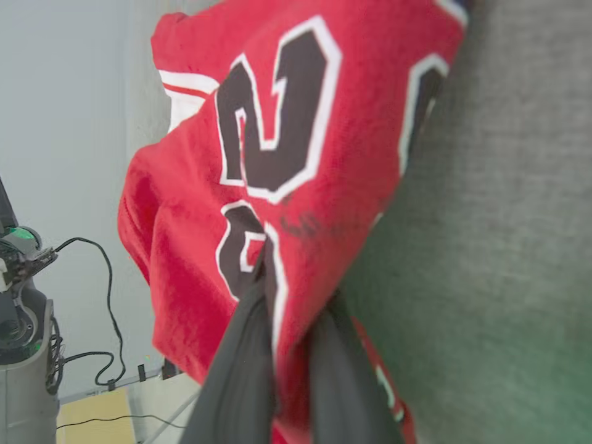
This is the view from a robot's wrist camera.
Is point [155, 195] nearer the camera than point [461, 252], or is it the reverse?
point [461, 252]
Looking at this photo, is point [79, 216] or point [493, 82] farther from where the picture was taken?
point [79, 216]
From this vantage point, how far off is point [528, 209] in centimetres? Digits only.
6.9
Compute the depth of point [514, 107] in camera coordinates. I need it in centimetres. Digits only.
6.8
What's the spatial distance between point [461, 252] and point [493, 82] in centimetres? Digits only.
4.2
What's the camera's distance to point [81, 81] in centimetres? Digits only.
63.4
